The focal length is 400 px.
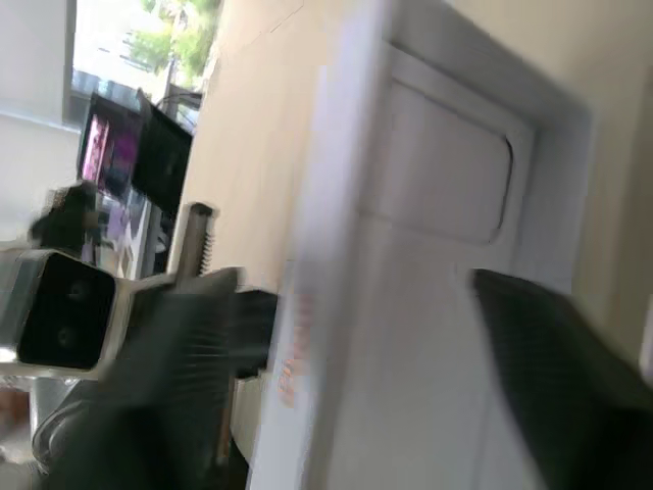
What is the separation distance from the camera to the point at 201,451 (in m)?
0.07

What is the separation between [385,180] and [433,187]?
0.01 m

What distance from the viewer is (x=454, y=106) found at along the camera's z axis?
0.371ft

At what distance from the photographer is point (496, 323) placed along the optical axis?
0.285 ft

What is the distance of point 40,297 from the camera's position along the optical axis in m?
0.14

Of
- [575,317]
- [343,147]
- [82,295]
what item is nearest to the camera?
[575,317]

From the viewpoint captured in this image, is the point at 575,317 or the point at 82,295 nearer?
the point at 575,317

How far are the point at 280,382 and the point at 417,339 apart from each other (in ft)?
0.12

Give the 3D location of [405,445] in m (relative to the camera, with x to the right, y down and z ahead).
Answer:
(0.021, 0.049, 0.099)

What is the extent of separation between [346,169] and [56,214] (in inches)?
5.80

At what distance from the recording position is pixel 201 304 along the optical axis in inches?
3.08

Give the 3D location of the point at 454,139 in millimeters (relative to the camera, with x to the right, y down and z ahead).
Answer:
(38, -30, 114)

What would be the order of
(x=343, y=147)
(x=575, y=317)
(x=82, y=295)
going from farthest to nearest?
(x=82, y=295)
(x=343, y=147)
(x=575, y=317)

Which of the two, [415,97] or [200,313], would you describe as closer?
[200,313]

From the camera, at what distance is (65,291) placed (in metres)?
0.15

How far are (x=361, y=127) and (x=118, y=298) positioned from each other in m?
0.13

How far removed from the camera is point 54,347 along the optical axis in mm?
152

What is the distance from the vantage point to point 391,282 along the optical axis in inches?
4.00

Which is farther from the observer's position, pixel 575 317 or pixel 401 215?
pixel 401 215

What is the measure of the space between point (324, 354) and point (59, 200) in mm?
156

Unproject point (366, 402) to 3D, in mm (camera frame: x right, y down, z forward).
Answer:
(11, 38, 95)

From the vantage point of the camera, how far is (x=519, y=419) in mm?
77

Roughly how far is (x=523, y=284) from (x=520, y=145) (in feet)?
0.20
